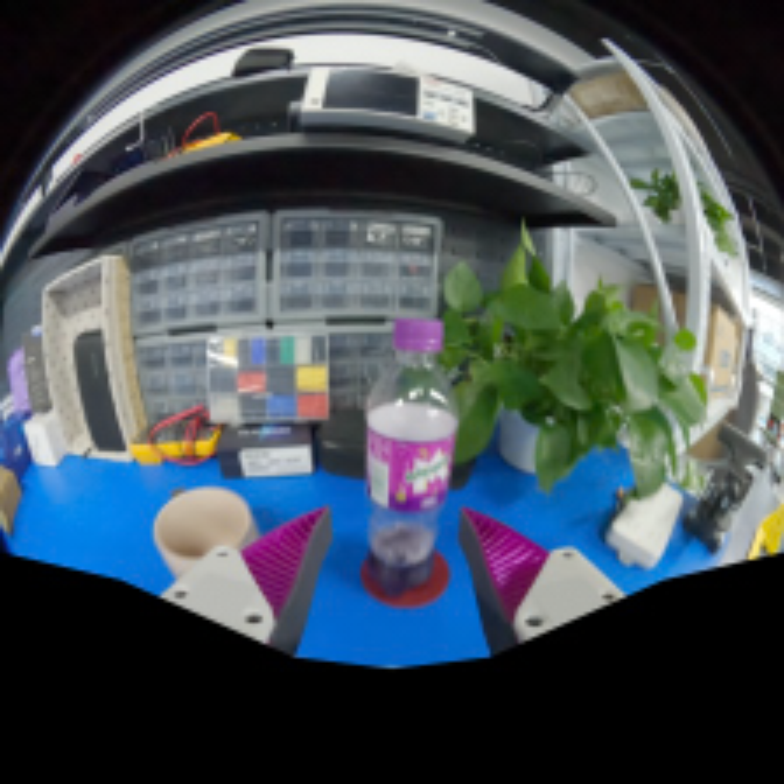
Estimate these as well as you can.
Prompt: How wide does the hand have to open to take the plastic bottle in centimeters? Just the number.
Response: 5.1

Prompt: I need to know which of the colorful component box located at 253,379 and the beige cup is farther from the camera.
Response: colorful component box

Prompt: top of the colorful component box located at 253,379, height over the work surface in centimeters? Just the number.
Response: 17.2

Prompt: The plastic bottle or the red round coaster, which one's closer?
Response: plastic bottle

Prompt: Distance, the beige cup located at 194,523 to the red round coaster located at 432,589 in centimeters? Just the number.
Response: 23.4

